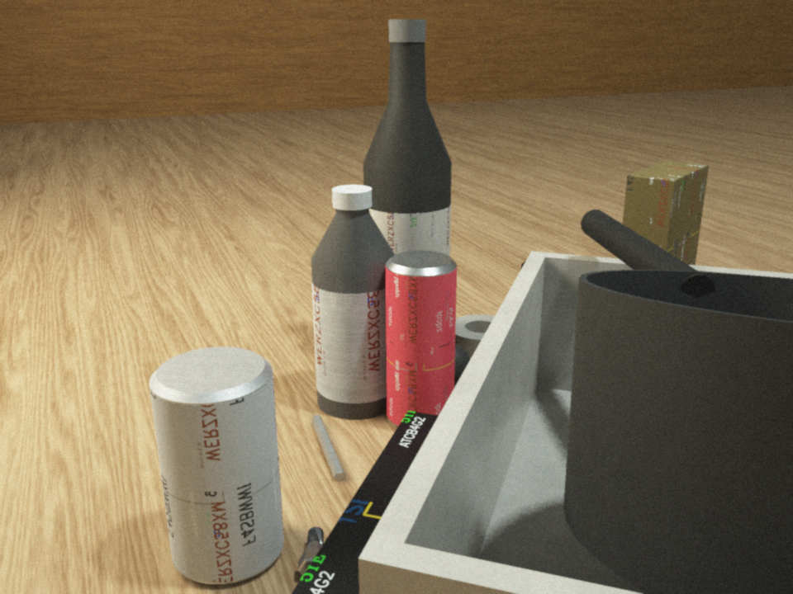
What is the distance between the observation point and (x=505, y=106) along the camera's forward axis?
276.1 centimetres

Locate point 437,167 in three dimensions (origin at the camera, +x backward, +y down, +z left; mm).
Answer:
(-621, -106, -34)

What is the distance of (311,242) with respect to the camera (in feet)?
3.562

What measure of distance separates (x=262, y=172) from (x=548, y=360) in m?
1.079

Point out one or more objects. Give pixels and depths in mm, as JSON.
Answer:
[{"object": "bottle", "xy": [351, 309], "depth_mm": 572}, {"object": "can", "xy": [219, 463], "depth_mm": 397}]

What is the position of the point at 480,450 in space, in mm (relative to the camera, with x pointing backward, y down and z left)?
(-414, 84, -46)

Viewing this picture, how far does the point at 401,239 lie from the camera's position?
633 millimetres

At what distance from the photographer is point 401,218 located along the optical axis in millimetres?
626

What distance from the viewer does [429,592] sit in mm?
265

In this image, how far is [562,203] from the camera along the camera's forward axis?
51.62 inches

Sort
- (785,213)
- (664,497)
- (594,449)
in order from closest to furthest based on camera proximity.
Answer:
1. (664,497)
2. (594,449)
3. (785,213)

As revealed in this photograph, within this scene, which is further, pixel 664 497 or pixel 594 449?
pixel 594 449

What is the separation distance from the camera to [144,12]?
240.9cm

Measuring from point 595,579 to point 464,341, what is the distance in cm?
31.4

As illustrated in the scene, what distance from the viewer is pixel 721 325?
0.267 meters

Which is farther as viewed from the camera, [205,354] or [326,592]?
[205,354]

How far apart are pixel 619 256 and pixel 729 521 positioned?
273mm

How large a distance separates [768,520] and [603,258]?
361 millimetres
